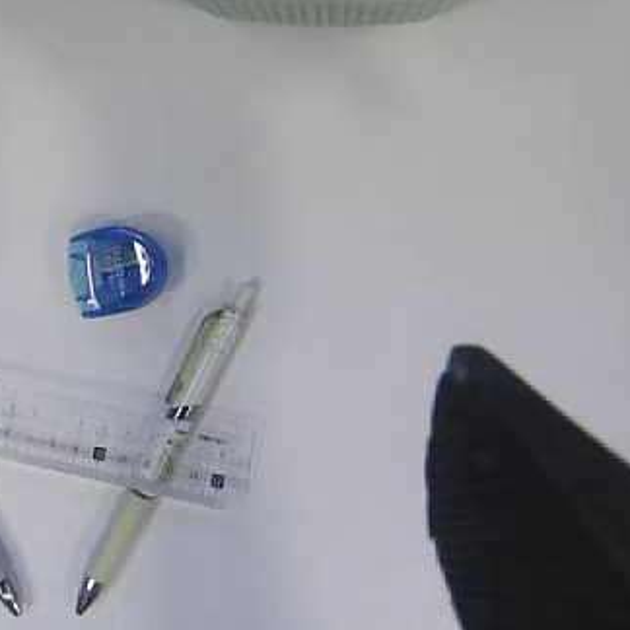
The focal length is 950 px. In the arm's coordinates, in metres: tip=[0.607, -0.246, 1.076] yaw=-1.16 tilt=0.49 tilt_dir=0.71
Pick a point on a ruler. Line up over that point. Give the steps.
Ruler: pixel (45, 419)
Where the gripper would land: (293, 261)
Error right in the picture ≈ -0.105 m
Error up in the picture ≈ -0.066 m
Picture right, in the arm's axes = (cos(yaw), sin(yaw)) = (cos(-1.16), sin(-1.16)) = (0.399, -0.917)
Picture up, in the arm's axes = (-sin(yaw), cos(yaw)) = (0.917, 0.399)
Move = error right × picture right + error up × picture up = -0.105 × (0.399, -0.917) + (-0.066) × (0.917, 0.399) = (-0.102, 0.070) m
New position = tip + move = (0.607, -0.246) + (-0.102, 0.070) = (0.505, -0.176) m
Distance to move = √((-0.102)² + 0.070²) = 0.124 m
Lined up before the move (within 0.02 m)? 0.124 ≥ 0.02, so no
